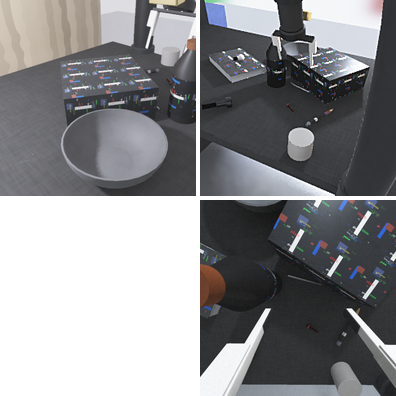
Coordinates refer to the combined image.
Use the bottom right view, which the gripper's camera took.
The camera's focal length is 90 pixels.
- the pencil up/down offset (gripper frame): 11.1 cm down.
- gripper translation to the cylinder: 9.5 cm to the right, 19.2 cm down and 1.0 cm forward.
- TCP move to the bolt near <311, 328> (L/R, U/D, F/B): 2.0 cm to the right, 10.5 cm down and 7.8 cm forward.
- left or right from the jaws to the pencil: Right.
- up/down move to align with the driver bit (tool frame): 0.6 cm up.
